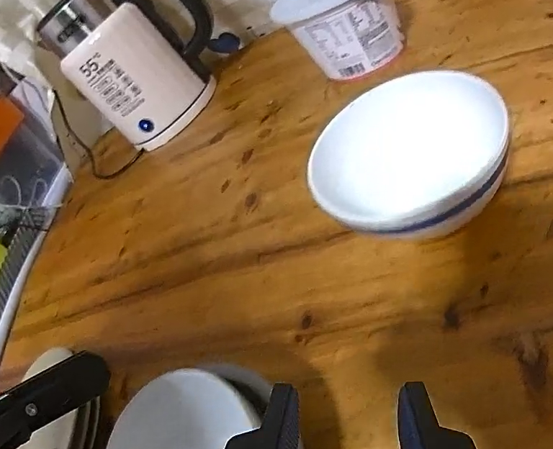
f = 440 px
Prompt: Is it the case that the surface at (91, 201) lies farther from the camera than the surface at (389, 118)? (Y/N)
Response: Y

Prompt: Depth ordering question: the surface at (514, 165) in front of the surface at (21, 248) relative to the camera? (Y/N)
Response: Y

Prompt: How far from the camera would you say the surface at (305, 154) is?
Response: 37.4cm

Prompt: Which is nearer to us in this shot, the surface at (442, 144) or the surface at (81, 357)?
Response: the surface at (81, 357)

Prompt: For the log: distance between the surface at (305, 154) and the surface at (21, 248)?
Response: 58.0cm

